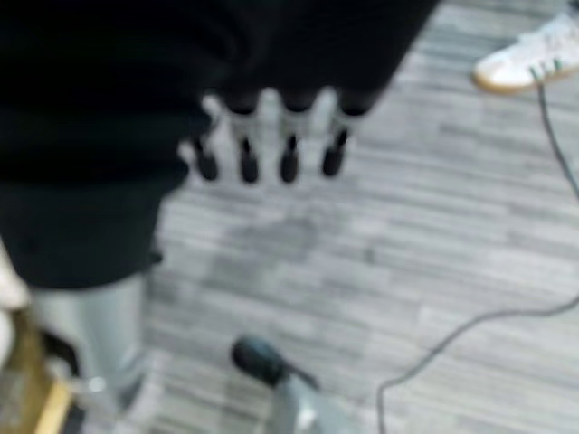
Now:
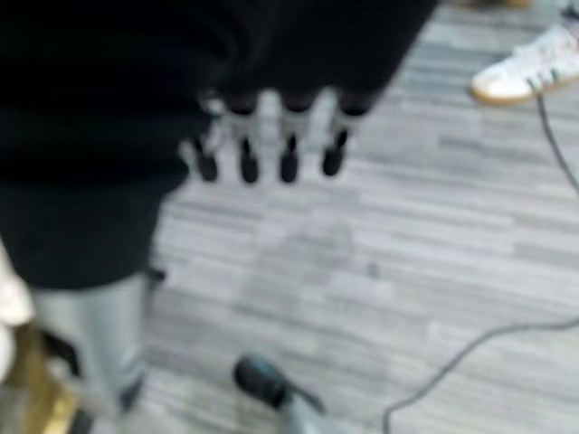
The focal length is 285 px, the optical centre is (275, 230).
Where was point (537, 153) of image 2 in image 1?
[535, 143]
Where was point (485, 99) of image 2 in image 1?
[487, 87]
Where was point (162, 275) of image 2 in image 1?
[159, 257]
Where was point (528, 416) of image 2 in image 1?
[511, 396]
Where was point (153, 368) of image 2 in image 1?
[151, 348]
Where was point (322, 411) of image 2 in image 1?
[317, 389]
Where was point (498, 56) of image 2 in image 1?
[503, 42]
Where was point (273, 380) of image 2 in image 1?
[270, 360]
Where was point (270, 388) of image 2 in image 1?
[267, 368]
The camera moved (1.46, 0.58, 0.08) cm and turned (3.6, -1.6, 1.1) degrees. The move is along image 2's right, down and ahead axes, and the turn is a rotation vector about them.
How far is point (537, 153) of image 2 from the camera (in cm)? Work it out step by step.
In image 1: (535, 143)
Lens distortion: small
Corrected for the turn = (535, 143) rotated by (-3.6, 1.6, -1.1) degrees = (544, 155)
Shift in x = 544 - 537 = 7 px, too small to triangulate
Depth ≈ 64.2 cm
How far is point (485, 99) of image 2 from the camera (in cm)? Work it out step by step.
In image 1: (487, 87)
Lens distortion: small
Corrected for the turn = (487, 87) rotated by (-3.6, 1.6, -1.1) degrees = (490, 102)
Shift in x = 490 - 485 = 5 px, too small to triangulate
Depth ≈ 69.1 cm
